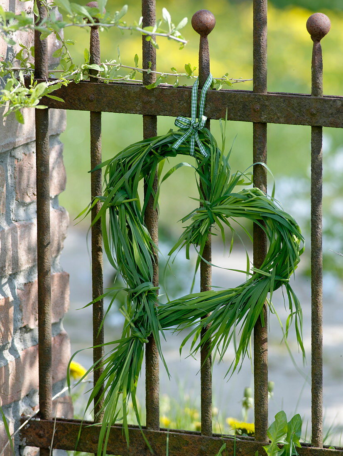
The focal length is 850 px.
depth of the green and white gingham bow
A rough figure will do. Answer in a sentence.
=> Its depth is about 99 centimetres.
Whats the length of the green and white gingham bow
A rough figure will do. Answer in a sentence.
=> I'd put the green and white gingham bow at 10 centimetres.
What is the real-world size of the dandelion flower at pixel 241,427 at its longest? A rough figure will do. Answer in a sentence.
=> It's 4 centimetres long.
How far does the grass heart wreath lie from the point of view of this shot? A rough figure will do. Tell me briefly.
=> Somewhere near 100 centimetres.
Is the rusty ball finial at pixel 318,26 nearer to the camera than the dandelion flower at pixel 241,427, or the other way round? Tell me briefly.
=> Looks like the rusty ball finial.
